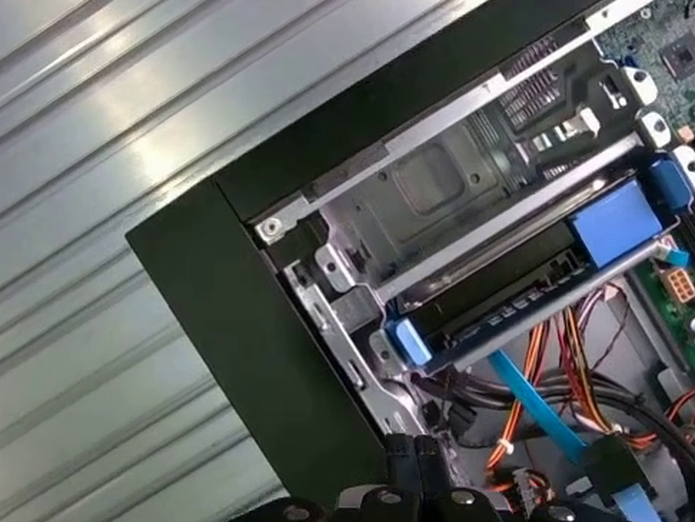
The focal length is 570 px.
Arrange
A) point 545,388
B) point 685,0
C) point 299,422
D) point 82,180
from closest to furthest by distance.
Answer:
1. point 299,422
2. point 545,388
3. point 685,0
4. point 82,180

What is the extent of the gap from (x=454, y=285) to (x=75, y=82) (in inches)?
11.43

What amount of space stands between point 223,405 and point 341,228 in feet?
0.612

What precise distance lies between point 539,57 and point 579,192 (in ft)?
0.162

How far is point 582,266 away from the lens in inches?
7.76

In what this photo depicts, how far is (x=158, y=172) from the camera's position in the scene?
36.2 centimetres

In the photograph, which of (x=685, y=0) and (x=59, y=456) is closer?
(x=685, y=0)

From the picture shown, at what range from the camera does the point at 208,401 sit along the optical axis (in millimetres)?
370

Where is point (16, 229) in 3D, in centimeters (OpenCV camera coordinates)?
(-21.2, -2.0, 37.0)

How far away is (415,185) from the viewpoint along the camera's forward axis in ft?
1.132

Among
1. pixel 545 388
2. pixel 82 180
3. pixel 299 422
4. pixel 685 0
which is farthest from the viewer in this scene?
pixel 82 180

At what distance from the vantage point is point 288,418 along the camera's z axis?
0.187 meters

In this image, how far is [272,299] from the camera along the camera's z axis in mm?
184

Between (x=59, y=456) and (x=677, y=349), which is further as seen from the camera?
(x=59, y=456)

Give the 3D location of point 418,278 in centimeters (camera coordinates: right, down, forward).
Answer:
(2.5, 0.6, 19.9)

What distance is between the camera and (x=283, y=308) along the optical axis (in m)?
0.184

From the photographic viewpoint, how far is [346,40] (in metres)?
0.348

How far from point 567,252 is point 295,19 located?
0.783 feet

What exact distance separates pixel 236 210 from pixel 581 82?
5.51 inches

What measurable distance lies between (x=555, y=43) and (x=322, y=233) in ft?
0.322

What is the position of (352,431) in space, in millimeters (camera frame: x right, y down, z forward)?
(2, 56, 186)

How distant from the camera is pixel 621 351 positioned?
34.4cm

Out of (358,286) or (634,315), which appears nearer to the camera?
(358,286)
